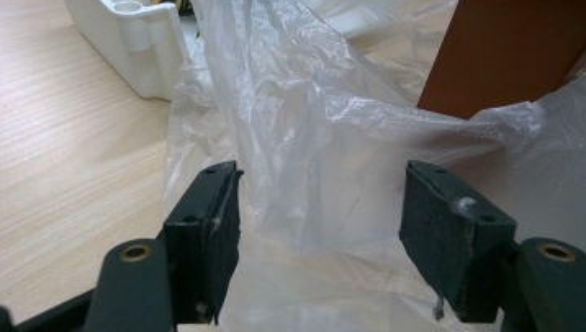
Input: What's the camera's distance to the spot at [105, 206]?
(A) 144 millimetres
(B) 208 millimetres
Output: B
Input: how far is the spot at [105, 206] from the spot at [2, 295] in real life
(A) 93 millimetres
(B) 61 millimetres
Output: B
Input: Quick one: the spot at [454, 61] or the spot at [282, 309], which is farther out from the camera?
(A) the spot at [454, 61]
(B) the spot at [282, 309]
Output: B
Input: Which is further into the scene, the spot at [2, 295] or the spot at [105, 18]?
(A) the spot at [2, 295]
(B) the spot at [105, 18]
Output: B
